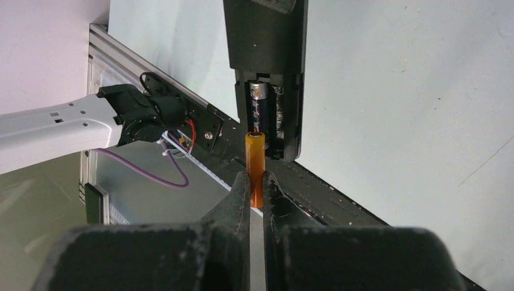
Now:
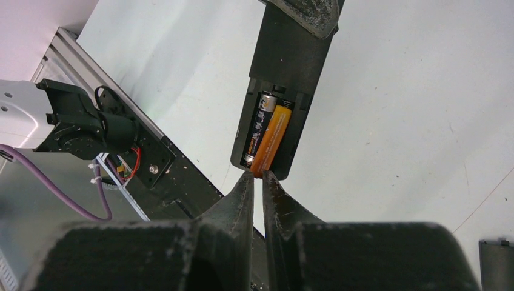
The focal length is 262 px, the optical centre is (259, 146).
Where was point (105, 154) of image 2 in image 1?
[166, 131]
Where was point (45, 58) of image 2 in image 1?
[90, 56]
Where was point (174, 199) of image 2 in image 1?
[233, 157]
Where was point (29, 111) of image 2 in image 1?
[101, 120]
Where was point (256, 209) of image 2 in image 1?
[304, 153]
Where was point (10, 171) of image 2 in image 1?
[102, 156]
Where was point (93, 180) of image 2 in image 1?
[164, 153]
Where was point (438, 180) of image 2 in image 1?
[486, 94]
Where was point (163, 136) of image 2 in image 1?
[208, 104]
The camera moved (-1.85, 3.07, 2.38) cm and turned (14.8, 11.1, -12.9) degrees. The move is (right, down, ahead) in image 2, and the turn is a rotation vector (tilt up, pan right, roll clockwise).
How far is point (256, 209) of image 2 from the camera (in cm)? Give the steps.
Match in image 1: (304, 153)
Lens distortion: small
Without the rotation = (304, 153) rotated by (-14.8, -11.1, 12.9) degrees = (243, 226)
Parallax in y = 226 - 209 = 17 px
Pixels from centre = 226 - 146 = 80 px
Depth = (focal length * move down - pixels from centre * move ahead) / parallax = (262 * 3.07 - 80 * 2.38) / 17 = (804.34 - 190.4) / 17 = 613.94 / 17 = 36.1 cm
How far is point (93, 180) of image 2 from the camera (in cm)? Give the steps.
Match in image 1: (164, 153)
Lens distortion: small
Without the rotation = (164, 153) rotated by (-14.8, -11.1, 12.9) degrees = (90, 195)
Parallax in y = 195 - 180 = 15 px
Pixels from centre = 195 - 146 = 49 px
Depth = (focal length * move down - pixels from centre * move ahead) / parallax = (262 * 3.07 - 49 * 2.38) / 15 = (804.34 - 116.62) / 15 = 687.72 / 15 = 45.8 cm
